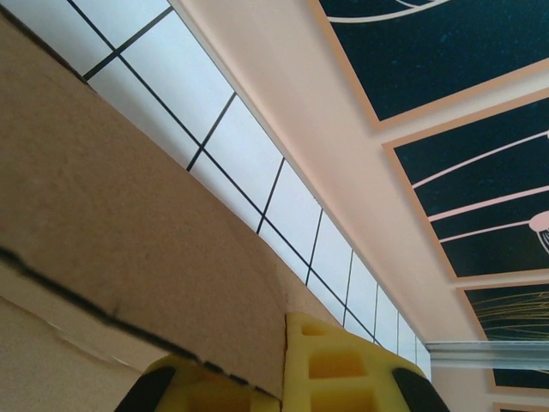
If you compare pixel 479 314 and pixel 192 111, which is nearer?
pixel 192 111

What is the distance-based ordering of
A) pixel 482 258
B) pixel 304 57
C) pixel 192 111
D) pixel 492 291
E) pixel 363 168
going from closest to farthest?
1. pixel 192 111
2. pixel 304 57
3. pixel 363 168
4. pixel 482 258
5. pixel 492 291

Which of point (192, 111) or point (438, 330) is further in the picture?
point (438, 330)

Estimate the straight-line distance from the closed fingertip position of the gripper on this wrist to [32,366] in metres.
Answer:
0.158

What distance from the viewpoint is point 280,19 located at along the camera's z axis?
34.6 centimetres

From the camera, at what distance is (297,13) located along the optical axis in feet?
1.111

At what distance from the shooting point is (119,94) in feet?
0.835

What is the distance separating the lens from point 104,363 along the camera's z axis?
202 mm

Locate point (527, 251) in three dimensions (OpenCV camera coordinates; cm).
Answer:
(38.0, 6.4, 50.1)

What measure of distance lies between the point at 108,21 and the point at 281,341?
0.286 m

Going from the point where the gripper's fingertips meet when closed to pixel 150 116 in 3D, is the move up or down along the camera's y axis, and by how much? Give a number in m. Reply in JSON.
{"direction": "up", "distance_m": 0.108}

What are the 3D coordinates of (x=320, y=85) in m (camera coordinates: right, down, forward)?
(0.054, -0.140, 0.388)

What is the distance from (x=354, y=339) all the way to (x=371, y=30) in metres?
0.339

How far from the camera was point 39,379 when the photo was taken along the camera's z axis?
0.577 feet

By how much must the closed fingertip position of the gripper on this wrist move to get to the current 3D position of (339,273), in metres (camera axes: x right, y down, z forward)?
(0.092, 0.057, 0.382)

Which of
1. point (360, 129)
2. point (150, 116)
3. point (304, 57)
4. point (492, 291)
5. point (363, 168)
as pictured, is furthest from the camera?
point (492, 291)

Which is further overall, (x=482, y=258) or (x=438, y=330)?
(x=438, y=330)

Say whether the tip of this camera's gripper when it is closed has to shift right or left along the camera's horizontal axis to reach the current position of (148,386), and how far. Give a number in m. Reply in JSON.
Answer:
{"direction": "left", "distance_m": 0.023}

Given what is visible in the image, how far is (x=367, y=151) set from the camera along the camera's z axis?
439 millimetres

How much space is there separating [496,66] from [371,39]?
0.124 metres

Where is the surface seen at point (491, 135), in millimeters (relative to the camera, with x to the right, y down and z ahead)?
(250, -83, 383)

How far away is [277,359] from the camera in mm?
67

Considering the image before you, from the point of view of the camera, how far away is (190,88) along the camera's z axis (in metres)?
0.317

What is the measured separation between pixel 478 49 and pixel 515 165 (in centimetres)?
15.9

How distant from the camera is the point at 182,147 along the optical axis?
0.293 m

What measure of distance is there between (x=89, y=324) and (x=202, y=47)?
280 millimetres

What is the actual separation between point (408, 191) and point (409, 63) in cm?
18.4
